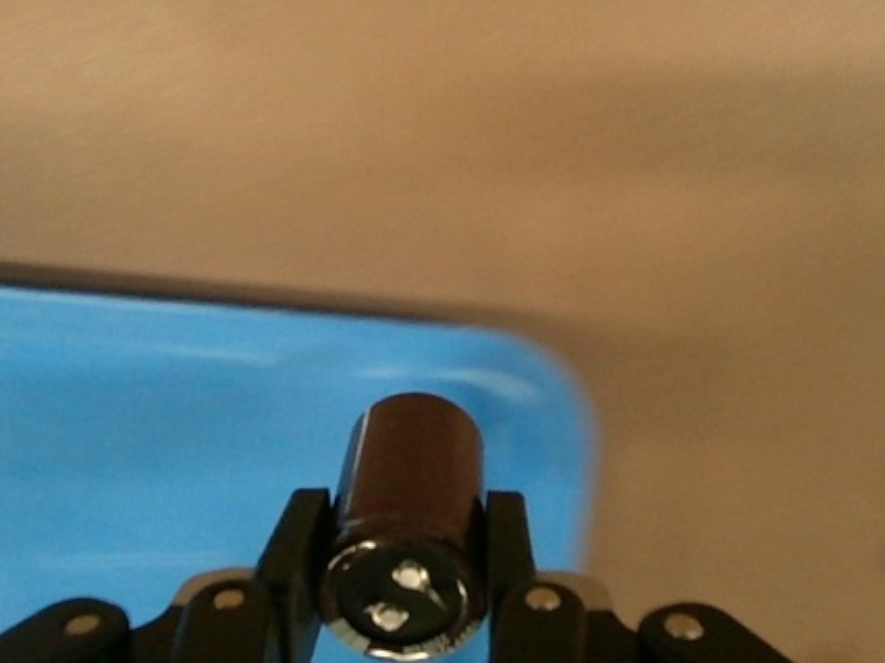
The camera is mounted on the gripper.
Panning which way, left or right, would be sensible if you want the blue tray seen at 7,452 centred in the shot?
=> left
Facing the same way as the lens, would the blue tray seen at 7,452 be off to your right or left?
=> left
